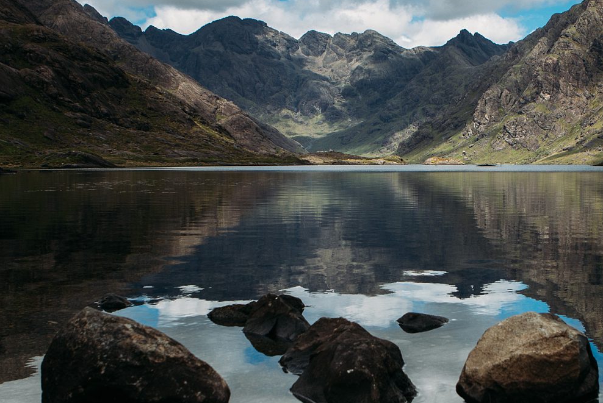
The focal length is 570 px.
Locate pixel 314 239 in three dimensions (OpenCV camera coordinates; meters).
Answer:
(1.26, 3.22, 47.92)

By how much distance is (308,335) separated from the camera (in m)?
19.8

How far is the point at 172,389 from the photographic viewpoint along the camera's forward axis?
45.2ft

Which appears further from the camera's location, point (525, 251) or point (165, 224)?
point (165, 224)

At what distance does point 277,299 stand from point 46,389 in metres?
9.96

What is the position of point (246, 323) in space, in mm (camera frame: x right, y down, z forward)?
(-2054, 4891, 23282)

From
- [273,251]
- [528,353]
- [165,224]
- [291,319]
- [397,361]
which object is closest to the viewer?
[528,353]

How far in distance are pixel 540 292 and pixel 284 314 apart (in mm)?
13324

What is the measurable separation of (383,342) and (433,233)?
35.3 meters

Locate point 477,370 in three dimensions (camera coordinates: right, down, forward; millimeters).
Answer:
(4897, 4696, 15358)

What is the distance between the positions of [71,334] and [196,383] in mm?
3528

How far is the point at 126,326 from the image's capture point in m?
14.9

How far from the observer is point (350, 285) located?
3100 cm

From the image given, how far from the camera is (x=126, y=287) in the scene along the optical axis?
3035 cm

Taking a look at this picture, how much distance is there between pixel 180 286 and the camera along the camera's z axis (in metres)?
30.9

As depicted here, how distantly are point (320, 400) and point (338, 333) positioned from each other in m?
2.62

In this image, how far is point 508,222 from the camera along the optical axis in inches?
2245

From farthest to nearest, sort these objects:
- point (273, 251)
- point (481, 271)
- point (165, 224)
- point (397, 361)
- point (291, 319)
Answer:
point (165, 224)
point (273, 251)
point (481, 271)
point (291, 319)
point (397, 361)

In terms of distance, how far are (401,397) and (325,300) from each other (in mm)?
11948

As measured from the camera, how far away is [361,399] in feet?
51.0

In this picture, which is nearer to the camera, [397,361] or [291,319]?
[397,361]

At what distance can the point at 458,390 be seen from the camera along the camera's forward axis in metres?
16.1

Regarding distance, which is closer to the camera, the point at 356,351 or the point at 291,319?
the point at 356,351
